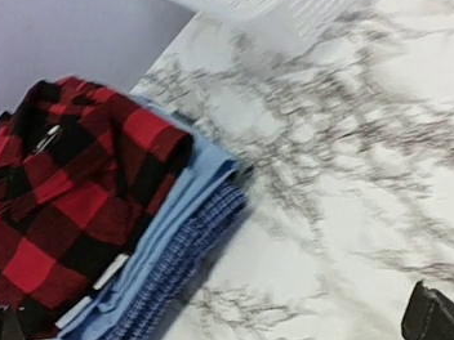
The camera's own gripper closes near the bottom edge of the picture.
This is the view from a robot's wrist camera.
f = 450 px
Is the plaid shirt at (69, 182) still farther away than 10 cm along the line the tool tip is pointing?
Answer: yes
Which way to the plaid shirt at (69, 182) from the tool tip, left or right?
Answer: left
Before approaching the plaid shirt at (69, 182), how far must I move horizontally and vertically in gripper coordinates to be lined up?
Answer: left: 11.1 cm, down: 12.6 cm
